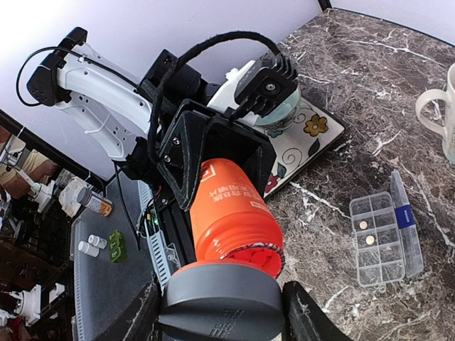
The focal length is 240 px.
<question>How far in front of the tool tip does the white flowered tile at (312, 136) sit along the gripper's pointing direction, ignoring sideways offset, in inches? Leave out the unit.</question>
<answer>13.8</answer>
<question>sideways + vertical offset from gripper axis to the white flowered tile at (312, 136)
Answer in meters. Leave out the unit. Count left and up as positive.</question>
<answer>-0.167, -0.038</answer>
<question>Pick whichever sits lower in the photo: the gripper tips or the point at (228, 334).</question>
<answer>the point at (228, 334)</answer>
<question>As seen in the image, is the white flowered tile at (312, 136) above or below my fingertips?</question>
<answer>above</answer>
